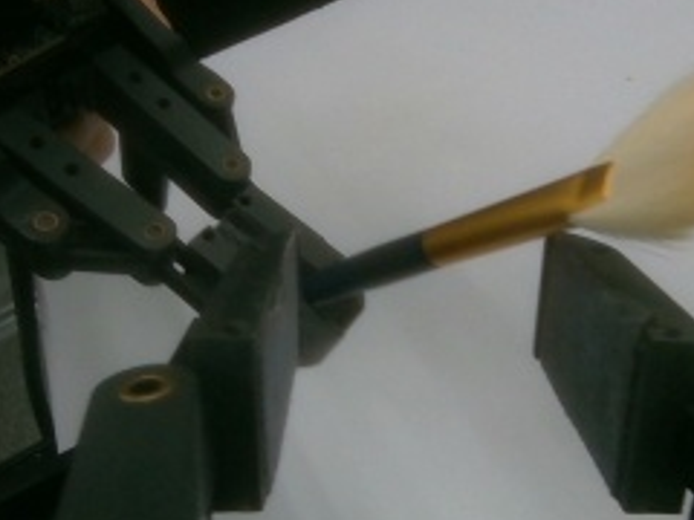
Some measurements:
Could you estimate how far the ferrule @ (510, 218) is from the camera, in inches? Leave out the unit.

3.8

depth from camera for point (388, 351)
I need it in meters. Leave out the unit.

0.255

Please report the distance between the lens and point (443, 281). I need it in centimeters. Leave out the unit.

27.2

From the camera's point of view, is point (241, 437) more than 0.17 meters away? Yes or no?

No.

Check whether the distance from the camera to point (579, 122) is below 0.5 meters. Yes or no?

Yes.

